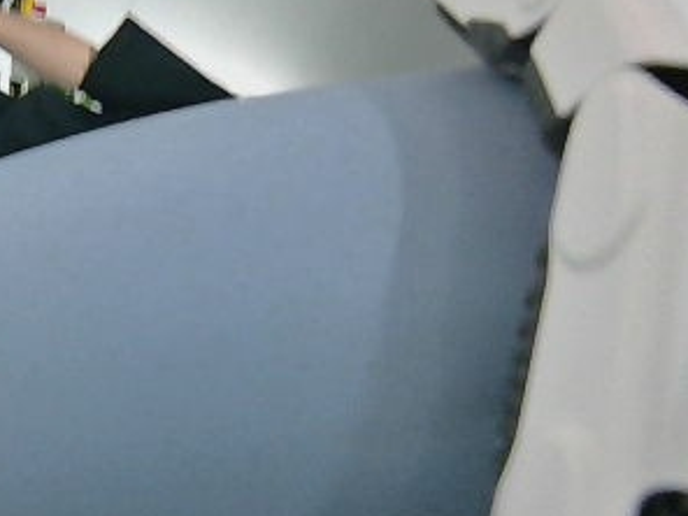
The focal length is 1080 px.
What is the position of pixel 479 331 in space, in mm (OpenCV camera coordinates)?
(13, 7, 109)

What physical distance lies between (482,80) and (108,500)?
2.40 inches

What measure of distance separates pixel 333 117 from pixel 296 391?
30 millimetres

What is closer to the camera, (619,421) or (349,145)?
(619,421)

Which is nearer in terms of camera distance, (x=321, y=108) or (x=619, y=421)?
(x=619, y=421)

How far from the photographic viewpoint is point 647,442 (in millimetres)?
87

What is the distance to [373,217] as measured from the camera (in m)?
0.11

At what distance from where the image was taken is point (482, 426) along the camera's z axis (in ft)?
0.36

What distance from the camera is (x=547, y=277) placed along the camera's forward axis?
0.331 ft

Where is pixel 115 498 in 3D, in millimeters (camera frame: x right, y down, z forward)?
(-24, 26, 112)

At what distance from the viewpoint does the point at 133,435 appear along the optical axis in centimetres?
11.4

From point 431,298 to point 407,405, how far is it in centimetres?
1.2

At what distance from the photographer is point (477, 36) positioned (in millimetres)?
121

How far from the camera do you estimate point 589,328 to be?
9.4cm

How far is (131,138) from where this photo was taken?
0.13 metres

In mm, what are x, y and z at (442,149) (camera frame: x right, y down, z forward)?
(10, -11, 115)

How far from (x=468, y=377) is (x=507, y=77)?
0.115ft

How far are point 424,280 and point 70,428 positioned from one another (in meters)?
0.04

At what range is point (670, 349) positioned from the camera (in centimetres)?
8.9
